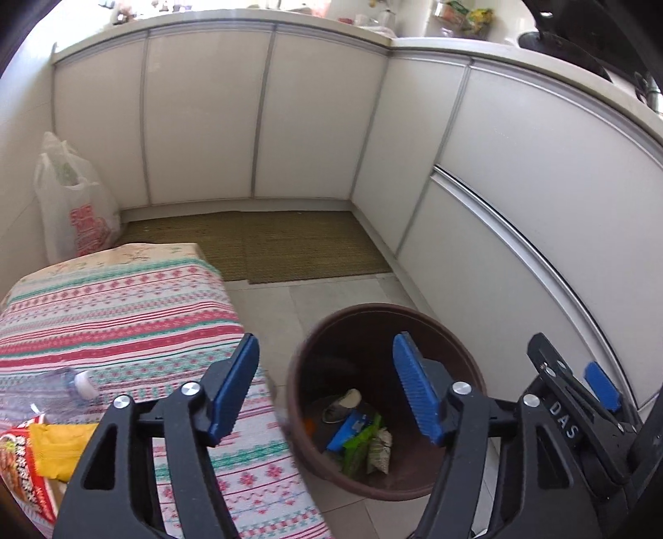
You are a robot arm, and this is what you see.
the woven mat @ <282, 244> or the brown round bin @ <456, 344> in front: The brown round bin
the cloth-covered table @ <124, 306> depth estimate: 27.9 cm
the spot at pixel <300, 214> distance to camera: 101.9 cm
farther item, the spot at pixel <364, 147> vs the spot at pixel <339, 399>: The spot at pixel <364, 147>
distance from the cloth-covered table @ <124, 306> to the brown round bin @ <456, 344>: 47.7 cm
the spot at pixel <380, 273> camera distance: 85.2 cm
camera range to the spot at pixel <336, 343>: 33.8 cm
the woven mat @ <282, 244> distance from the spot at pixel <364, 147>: 47.6 cm
